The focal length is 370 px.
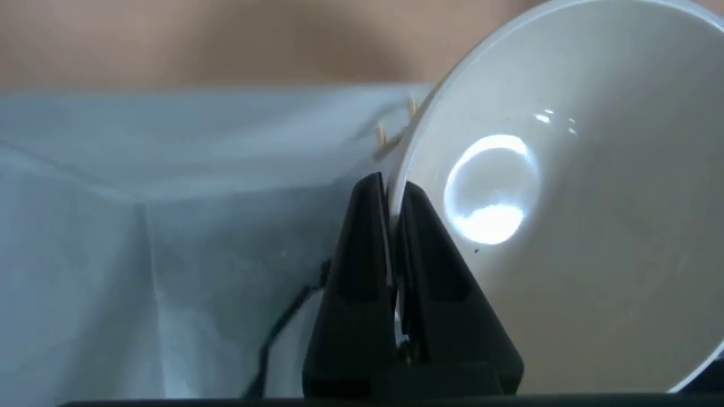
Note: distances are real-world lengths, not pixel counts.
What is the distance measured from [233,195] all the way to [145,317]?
0.329 m

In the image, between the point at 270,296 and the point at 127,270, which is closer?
the point at 127,270

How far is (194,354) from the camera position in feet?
2.846

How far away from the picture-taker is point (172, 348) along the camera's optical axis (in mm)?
852

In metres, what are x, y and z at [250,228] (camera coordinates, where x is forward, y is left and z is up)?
(0.923, 0.275, -0.050)

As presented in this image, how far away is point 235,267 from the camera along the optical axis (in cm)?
90.8

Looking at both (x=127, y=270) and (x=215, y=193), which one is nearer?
(x=127, y=270)

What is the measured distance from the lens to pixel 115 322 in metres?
0.643

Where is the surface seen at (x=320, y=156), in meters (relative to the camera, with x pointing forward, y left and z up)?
(0.628, 0.068, 0.089)

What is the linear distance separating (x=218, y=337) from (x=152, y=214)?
13.03 inches

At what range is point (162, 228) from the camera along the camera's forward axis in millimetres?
856

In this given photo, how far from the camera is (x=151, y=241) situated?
844 millimetres

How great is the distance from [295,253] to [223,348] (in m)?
0.284

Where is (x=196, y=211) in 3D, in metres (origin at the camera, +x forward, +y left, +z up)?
(0.882, 0.394, -0.008)

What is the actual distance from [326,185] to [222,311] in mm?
406

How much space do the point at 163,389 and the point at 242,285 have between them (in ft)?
0.931

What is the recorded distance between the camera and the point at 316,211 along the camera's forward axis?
38.54 inches

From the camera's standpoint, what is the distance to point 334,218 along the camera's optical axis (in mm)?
993

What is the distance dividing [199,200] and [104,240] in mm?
285

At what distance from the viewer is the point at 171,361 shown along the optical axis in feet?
2.789
